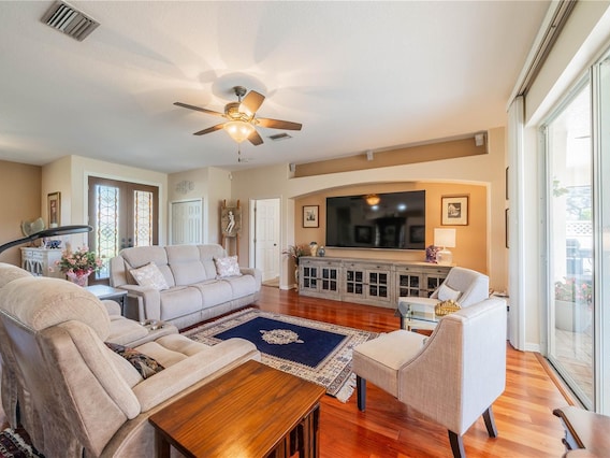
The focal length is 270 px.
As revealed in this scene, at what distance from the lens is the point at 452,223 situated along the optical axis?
4.43 metres

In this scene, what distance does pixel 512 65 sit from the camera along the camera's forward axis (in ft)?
7.82

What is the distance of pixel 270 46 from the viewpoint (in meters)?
2.02

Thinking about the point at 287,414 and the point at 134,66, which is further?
the point at 134,66

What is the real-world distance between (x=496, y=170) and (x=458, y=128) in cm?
77

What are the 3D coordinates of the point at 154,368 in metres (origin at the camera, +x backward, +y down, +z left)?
(-1.20, 0.64, 0.70)

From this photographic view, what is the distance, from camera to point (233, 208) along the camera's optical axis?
20.0 ft

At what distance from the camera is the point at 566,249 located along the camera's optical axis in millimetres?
2421

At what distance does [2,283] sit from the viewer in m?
1.23

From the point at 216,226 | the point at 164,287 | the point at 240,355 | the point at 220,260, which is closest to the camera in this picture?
the point at 240,355

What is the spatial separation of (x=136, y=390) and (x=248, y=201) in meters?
5.27

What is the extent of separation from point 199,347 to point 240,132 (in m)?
2.02

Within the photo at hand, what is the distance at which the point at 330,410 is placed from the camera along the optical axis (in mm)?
1909

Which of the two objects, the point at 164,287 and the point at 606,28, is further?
the point at 164,287

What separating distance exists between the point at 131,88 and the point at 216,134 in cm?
140

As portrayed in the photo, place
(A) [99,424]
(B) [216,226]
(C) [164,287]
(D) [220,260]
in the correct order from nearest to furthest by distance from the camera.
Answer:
(A) [99,424] → (C) [164,287] → (D) [220,260] → (B) [216,226]

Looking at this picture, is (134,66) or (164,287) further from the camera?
(164,287)

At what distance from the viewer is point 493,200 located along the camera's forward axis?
384 centimetres

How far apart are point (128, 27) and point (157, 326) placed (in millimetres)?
2202

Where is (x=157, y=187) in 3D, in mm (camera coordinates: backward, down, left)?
(-6347, -998, 3610)

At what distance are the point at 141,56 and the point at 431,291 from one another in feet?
14.6

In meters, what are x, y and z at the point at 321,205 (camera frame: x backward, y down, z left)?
(-5.60, -0.47, -0.32)

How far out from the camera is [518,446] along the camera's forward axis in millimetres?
1635
